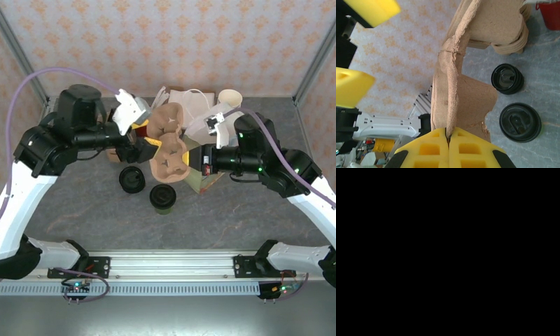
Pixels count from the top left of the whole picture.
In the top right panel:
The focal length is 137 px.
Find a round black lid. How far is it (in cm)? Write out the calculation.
Position in the image: (520, 121)
Edges: (506, 136), (533, 109)
Apparent size = √((533 − 506)² + (136 − 109)²) = 38 px
Actual size ≈ 8.7 cm
Depth = focal length × actual size / apparent size = 137 × 8.7 / 38 = 31.4 cm
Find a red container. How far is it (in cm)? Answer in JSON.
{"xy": [549, 14], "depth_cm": 38.0}
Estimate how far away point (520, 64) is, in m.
0.466
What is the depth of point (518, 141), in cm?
29.5
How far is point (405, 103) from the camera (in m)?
0.802
